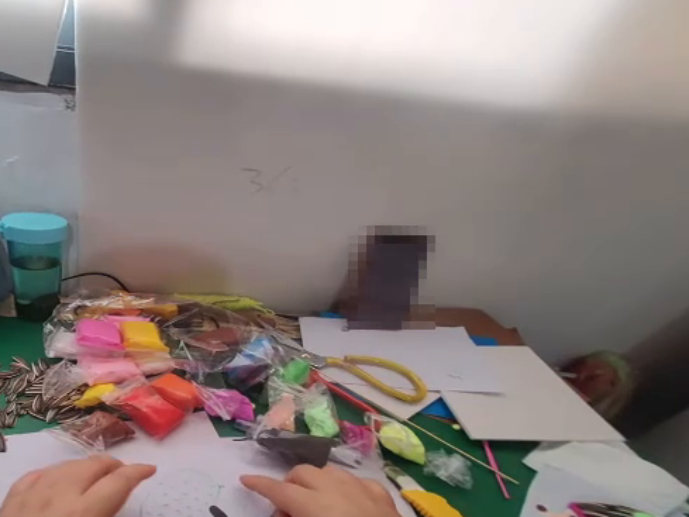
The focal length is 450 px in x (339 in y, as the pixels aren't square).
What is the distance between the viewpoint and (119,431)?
1.113 ft

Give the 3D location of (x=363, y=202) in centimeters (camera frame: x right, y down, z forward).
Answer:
(1.5, -8.4, 59.8)

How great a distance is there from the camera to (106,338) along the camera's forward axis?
0.406m

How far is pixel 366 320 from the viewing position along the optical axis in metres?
0.656

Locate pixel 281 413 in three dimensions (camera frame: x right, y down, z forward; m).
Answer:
(-0.054, 0.202, 0.432)

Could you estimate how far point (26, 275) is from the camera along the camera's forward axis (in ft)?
1.462

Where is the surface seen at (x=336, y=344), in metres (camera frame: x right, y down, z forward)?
(-0.007, 0.147, 0.607)

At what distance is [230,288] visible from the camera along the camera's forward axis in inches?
24.89

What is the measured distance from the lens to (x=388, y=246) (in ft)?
2.087

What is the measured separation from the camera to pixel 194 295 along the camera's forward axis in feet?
2.006

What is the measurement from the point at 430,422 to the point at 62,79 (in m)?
0.609

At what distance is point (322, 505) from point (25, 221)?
449mm

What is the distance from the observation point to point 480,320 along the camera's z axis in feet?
2.520

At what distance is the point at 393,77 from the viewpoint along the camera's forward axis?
0.523 m
